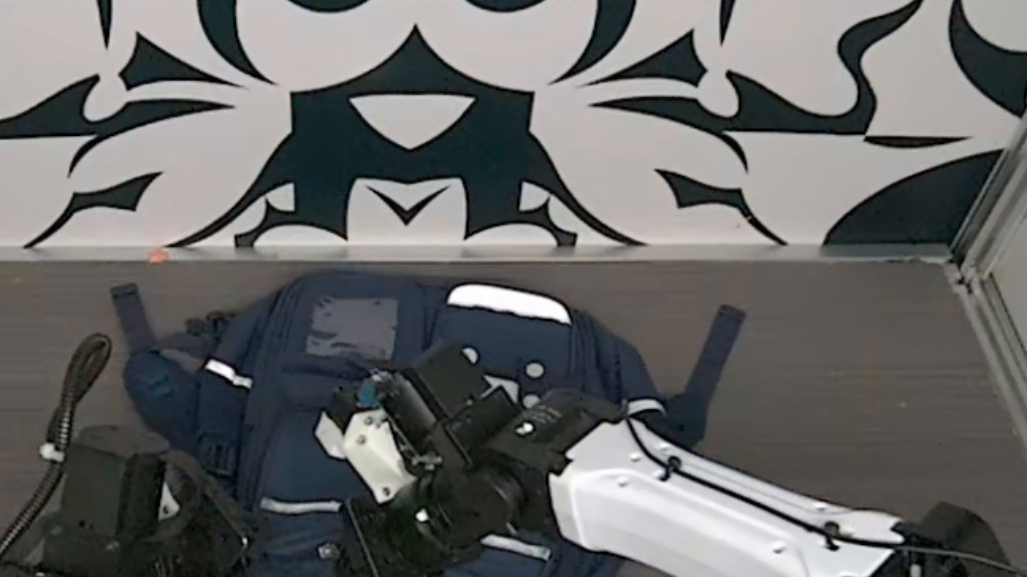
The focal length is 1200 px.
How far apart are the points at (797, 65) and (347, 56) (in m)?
0.42
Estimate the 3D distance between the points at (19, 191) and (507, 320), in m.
0.52
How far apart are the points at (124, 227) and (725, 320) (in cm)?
61.9
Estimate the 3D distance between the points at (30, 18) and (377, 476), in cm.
55.0
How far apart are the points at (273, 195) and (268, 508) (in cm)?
41.7
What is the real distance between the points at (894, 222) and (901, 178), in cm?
6.0
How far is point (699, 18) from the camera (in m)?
1.09
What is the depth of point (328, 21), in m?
1.08
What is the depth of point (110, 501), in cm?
71.9
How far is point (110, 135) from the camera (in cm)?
116.8
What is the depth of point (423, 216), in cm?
125.8
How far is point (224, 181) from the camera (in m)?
1.21
